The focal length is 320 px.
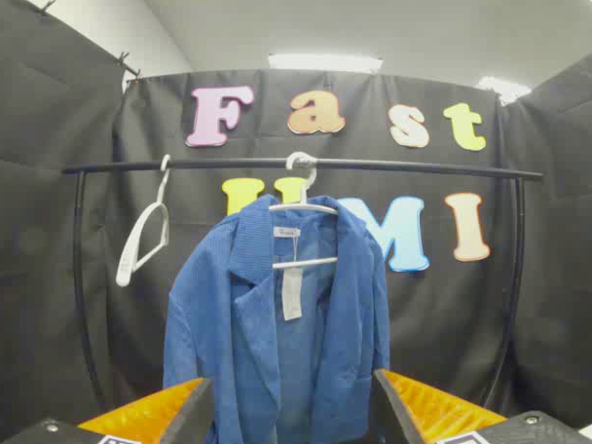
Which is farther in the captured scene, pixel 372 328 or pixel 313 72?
pixel 313 72

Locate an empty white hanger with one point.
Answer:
(143,240)

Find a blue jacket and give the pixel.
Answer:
(275, 333)

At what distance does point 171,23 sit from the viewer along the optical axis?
7.259 feet

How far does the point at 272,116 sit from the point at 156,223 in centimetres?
70.1

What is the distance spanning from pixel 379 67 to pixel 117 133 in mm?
2926

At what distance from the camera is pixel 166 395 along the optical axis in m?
0.111

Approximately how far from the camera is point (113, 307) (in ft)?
3.336

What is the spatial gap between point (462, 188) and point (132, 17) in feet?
8.529

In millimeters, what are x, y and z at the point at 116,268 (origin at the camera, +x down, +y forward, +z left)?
(206, 1048, 695)

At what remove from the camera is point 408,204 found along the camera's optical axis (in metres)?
1.125

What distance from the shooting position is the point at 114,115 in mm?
1184

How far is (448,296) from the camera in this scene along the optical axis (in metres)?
1.058

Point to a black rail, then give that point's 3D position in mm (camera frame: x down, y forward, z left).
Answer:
(318,163), at (-107, 487, -37)

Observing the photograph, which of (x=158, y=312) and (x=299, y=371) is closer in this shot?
(x=299, y=371)

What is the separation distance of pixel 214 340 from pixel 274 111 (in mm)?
1165

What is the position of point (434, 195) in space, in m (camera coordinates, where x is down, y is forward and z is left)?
(-0.118, 1.129, -0.546)

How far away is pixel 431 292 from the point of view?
1.059 m

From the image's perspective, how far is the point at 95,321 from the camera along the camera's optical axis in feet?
2.974

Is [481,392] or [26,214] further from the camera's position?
[481,392]
